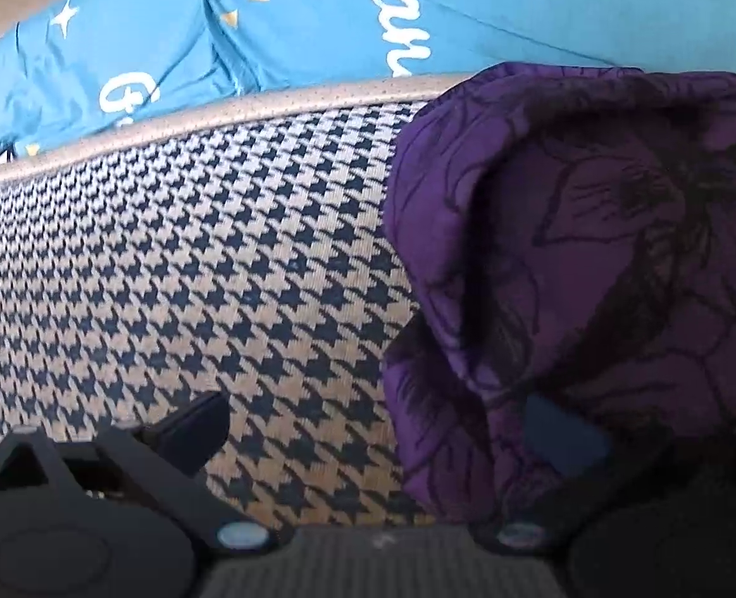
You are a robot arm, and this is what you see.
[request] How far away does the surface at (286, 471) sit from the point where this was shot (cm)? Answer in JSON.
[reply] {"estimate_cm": 20.0}
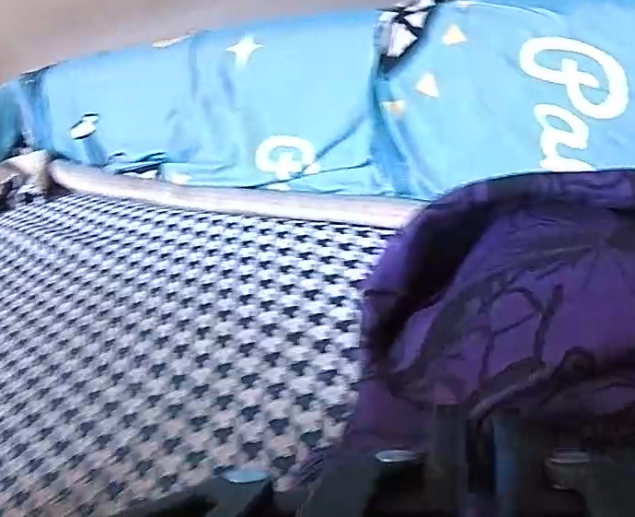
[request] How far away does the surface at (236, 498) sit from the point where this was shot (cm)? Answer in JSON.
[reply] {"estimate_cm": 8.6}
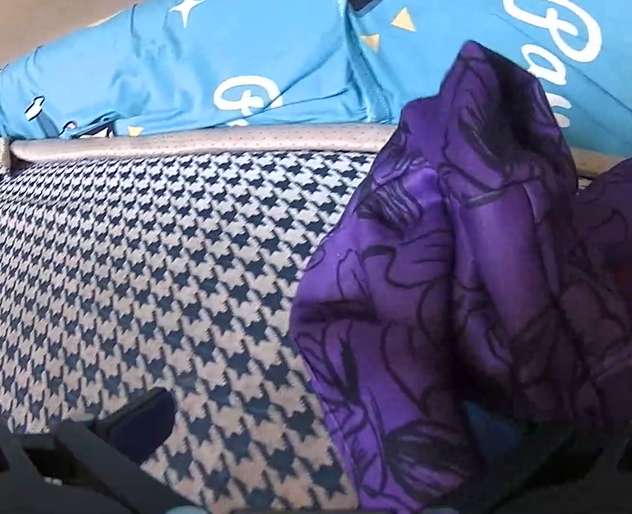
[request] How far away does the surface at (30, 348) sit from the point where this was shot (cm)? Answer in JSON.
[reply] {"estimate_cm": 27.3}
